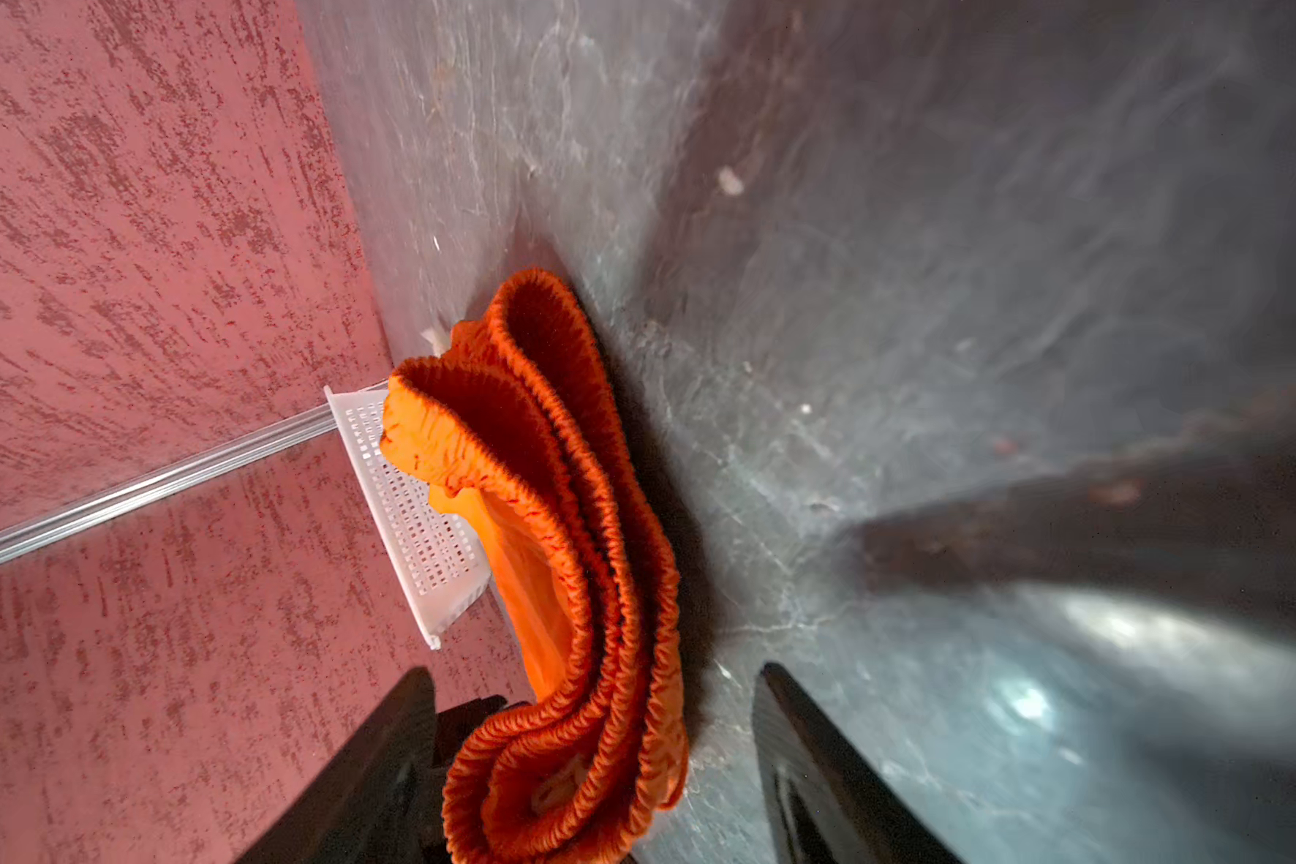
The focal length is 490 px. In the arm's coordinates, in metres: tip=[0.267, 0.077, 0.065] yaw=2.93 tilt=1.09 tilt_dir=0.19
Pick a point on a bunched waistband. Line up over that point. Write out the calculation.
Bunched waistband: pixel (562, 519)
Where the gripper would land: (781, 561)
Gap right in the image ≈ -0.039 m
Gap up in the image ≈ -0.010 m (measured parallel to the ground, though from here the point appears above the landing spot)
Image right, in the arm's axes = (cos(yaw), sin(yaw)) = (cos(2.93), sin(2.93)) = (-0.978, 0.210)
Image up, in the arm's axes = (-sin(yaw), cos(yaw)) = (-0.210, -0.978)
Move = gap right · image right + gap up · image up = -0.039 · (-0.978, 0.210) + (-0.010) · (-0.210, -0.978) = (0.040, 0.002) m
Target = tip + move = (0.267, 0.077) + (0.040, 0.002) = (0.307, 0.079) m
Length of the move = √(0.040² + 0.002²) = 0.040 m
Lined up already (within 0.02 m)? 0.040 ≥ 0.02, so no
